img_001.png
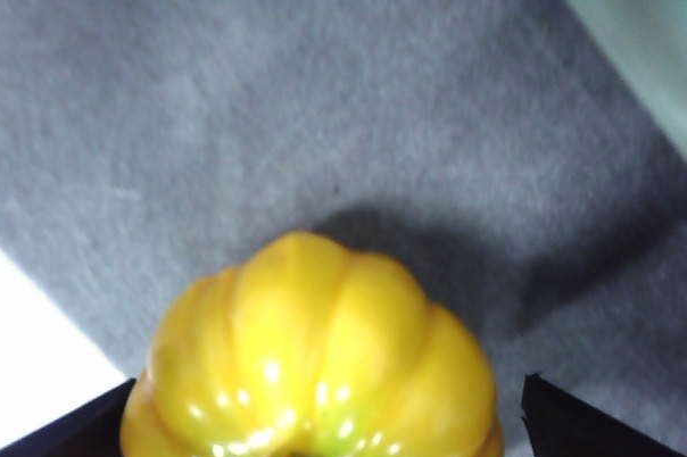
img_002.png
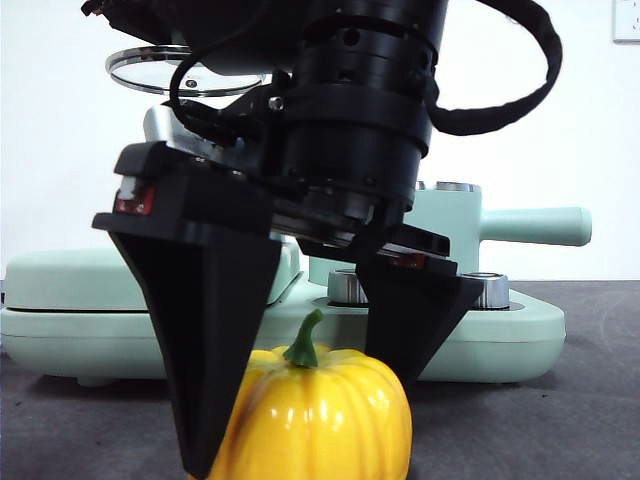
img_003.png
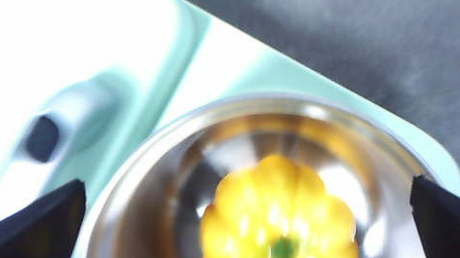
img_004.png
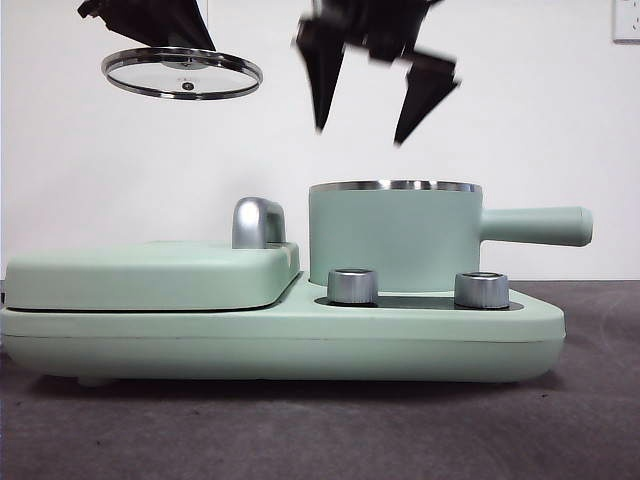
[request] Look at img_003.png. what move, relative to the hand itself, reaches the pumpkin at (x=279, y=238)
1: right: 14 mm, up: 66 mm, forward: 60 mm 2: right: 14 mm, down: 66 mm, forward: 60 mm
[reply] 2
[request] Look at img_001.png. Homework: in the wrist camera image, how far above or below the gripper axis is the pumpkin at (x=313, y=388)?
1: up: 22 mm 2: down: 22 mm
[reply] 1
